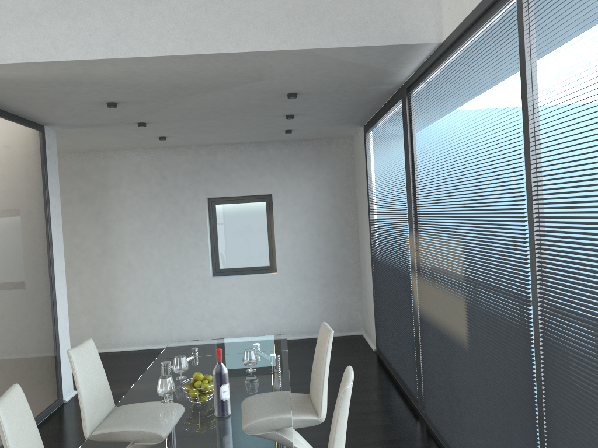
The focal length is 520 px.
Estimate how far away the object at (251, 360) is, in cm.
324.6
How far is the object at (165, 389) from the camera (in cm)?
278.5
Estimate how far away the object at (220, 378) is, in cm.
254.0
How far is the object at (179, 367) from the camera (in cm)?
318.3
